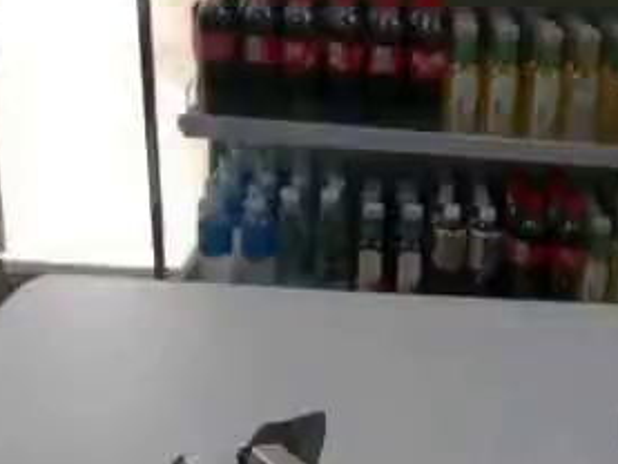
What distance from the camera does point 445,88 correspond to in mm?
1279

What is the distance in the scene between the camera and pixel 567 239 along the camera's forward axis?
1322mm

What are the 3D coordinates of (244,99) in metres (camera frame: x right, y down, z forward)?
(-0.106, -0.230, 1.320)

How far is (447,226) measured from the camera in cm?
134.5

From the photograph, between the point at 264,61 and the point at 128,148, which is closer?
the point at 264,61

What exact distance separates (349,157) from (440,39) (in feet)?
1.191

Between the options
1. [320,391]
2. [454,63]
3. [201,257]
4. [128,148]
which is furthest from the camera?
[128,148]

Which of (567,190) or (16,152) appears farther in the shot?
(16,152)

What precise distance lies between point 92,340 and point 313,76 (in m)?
0.849

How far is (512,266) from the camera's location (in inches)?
53.67

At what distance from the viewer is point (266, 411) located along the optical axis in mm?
449

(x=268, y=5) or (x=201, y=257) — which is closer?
(x=268, y=5)

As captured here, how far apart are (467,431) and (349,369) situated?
0.310ft

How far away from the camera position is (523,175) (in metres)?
1.440

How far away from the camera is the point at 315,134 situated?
1287mm

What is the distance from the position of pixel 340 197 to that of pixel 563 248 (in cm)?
42.7

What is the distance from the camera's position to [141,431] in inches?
17.07

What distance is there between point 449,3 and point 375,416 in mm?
1257

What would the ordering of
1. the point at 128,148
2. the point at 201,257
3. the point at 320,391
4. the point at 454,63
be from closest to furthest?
the point at 320,391, the point at 454,63, the point at 201,257, the point at 128,148

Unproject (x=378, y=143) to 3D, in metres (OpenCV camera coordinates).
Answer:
(0.125, -0.154, 1.291)

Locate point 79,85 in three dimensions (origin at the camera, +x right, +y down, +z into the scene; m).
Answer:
(-0.577, -0.374, 2.021)

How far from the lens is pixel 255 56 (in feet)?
4.188

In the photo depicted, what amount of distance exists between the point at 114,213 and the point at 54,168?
19.1cm
